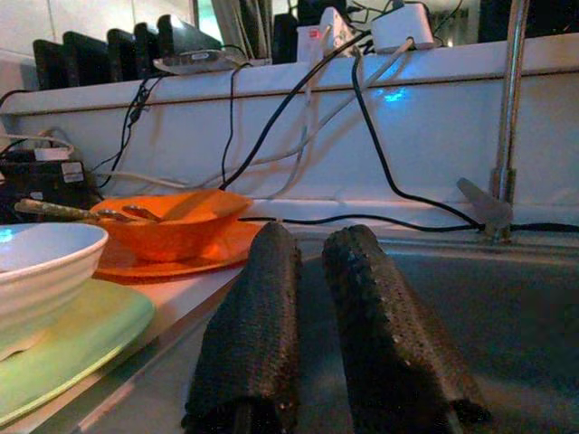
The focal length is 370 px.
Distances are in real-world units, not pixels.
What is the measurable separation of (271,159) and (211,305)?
0.845 ft

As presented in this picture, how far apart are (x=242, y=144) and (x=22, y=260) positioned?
36.4 cm

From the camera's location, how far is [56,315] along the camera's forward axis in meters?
0.234

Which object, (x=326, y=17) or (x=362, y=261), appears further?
(x=326, y=17)

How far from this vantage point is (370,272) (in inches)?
2.85

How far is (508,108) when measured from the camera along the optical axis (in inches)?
16.41

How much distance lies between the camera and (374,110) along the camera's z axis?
1.709ft

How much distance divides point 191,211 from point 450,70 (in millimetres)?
392

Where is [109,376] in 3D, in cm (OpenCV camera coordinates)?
(-11.0, 10.0, 22.1)

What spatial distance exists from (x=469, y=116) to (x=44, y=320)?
50.5 centimetres

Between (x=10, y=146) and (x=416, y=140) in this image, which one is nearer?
(x=416, y=140)

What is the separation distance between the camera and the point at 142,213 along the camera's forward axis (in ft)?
1.293

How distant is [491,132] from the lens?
47.4cm

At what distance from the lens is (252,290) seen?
69mm

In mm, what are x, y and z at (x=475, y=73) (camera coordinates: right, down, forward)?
(232, -174, 451)

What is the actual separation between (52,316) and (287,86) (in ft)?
1.387

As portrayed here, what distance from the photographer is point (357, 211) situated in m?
0.551

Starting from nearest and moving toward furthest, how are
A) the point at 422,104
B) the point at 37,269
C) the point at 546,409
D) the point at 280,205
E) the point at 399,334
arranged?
the point at 399,334, the point at 37,269, the point at 546,409, the point at 422,104, the point at 280,205

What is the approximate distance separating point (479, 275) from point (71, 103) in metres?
0.754

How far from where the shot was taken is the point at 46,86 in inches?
30.24

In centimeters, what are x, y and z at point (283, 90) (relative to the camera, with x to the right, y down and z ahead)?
(-1.0, -18.3, 54.3)

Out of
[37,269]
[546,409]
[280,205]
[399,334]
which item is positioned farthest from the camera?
[280,205]

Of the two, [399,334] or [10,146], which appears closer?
[399,334]
